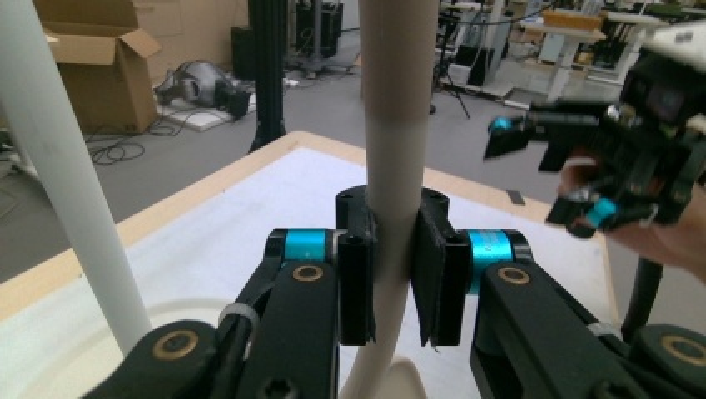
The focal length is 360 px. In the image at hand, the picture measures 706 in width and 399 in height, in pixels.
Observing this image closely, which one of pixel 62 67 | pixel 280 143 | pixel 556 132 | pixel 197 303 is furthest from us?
pixel 62 67

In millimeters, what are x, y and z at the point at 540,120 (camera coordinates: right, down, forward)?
(134, -57, 258)

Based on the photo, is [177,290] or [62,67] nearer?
[177,290]

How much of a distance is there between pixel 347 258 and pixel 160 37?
10.424 ft

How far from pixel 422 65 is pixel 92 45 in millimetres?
2286

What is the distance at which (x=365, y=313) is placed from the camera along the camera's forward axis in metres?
0.082

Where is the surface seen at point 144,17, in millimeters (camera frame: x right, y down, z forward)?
(-1456, -1271, 2494)

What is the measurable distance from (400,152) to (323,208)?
434mm

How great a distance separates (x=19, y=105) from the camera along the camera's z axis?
13.1cm

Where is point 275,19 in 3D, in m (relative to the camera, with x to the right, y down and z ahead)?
(-0.281, -0.655, 1.302)

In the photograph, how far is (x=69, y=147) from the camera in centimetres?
14.7

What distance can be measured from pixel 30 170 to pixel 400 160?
214.5 cm

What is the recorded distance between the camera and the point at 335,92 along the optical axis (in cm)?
327.8

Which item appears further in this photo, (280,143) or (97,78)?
(97,78)

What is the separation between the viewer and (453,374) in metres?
0.315

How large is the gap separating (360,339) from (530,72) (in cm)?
503.2

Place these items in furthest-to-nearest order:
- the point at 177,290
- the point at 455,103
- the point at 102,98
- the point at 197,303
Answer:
the point at 455,103 > the point at 102,98 > the point at 177,290 > the point at 197,303

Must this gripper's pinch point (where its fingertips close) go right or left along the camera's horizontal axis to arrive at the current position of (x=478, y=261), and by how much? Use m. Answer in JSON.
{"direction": "right", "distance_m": 0.017}

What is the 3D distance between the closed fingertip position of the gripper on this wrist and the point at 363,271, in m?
0.037

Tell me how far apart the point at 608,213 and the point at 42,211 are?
190.5 cm

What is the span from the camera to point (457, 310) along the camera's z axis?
0.080m

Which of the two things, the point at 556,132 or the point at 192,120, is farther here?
the point at 192,120

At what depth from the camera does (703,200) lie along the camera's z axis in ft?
0.792

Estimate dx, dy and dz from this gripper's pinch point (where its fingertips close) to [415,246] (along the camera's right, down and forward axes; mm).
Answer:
(7, 5, -18)

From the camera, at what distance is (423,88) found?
2.91 inches

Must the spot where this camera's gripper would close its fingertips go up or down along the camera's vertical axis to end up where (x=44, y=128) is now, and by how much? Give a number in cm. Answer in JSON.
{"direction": "up", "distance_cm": 3.5}

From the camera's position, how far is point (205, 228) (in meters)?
0.451
